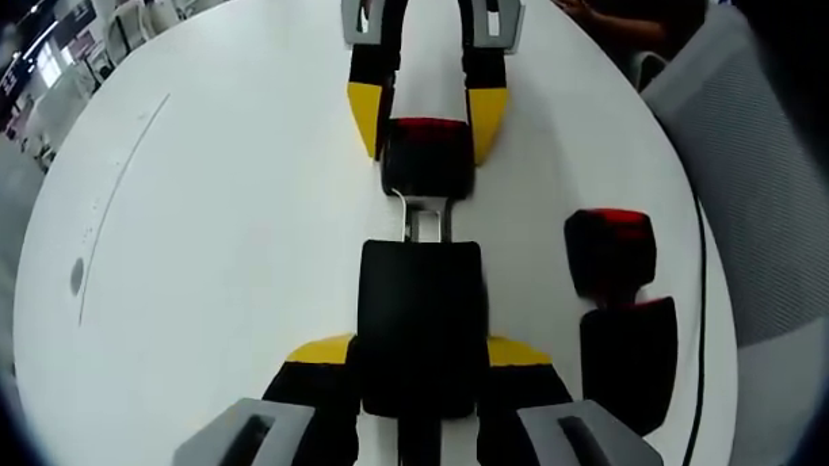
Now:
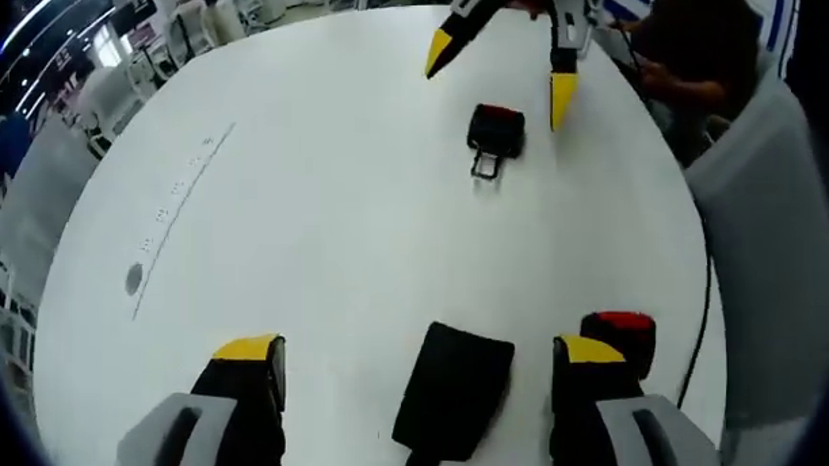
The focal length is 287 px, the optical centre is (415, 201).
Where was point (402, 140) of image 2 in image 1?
[336, 79]
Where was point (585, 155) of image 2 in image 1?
[535, 80]
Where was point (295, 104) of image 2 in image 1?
[227, 67]
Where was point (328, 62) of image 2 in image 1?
[261, 26]
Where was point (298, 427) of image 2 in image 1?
hidden
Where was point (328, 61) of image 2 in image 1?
[261, 25]
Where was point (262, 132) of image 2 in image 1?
[193, 98]
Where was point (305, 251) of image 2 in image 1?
[233, 202]
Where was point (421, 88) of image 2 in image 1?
hidden
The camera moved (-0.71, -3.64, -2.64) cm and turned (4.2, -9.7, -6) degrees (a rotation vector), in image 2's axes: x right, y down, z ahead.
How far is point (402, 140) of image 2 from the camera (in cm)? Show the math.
In image 1: (336, 79)
Lens distortion: too large to triangulate
Depth ≈ 27.2 cm
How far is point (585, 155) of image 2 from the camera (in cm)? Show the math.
In image 1: (535, 80)
Lens distortion: too large to triangulate
Depth ≈ 24.2 cm
